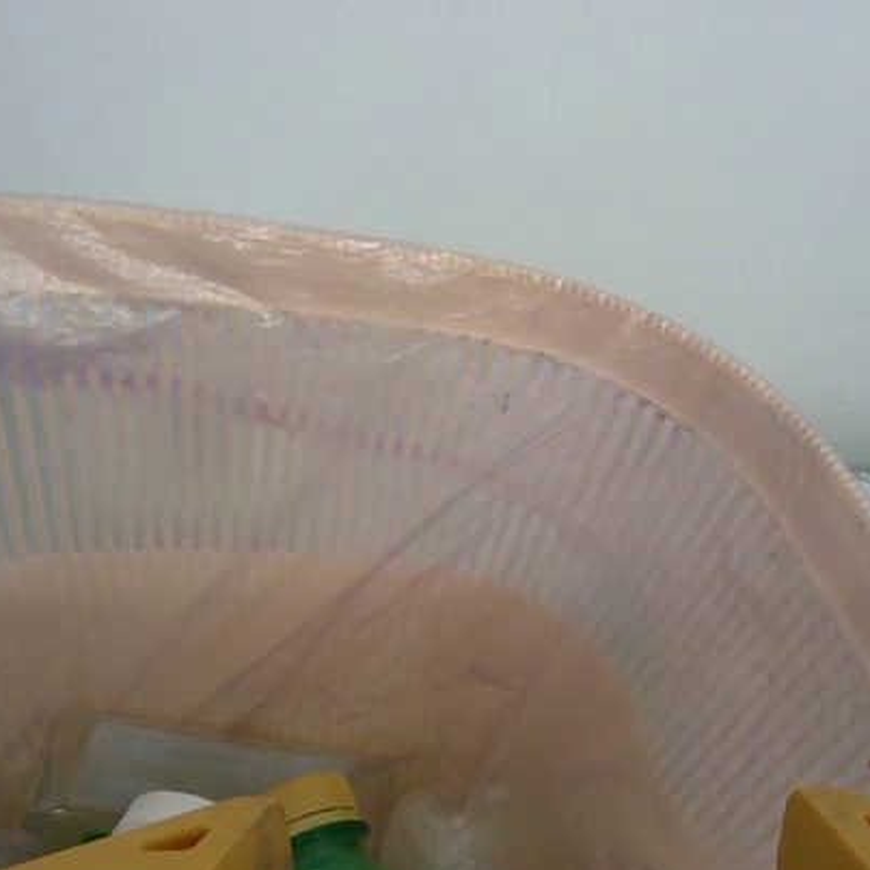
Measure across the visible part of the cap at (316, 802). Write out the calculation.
Physical span: about 1.5 cm
Endpoints: (309, 773), (323, 826)
Span in the image = sqrt((323 - 309)^2 + (826 - 773)^2) = 55 px
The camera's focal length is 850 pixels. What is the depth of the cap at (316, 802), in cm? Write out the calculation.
Depth = focal length * physical span / span in the image = 850 * 1.5 / 55 = 23.2 cm
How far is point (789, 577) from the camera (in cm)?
20.5
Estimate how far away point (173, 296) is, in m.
0.205
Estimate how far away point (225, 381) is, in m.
0.222
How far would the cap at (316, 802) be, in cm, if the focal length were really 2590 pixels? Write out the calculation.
Depth = focal length * physical span / span in the image = 2590 * 1.5 / 55 = 70.6 cm
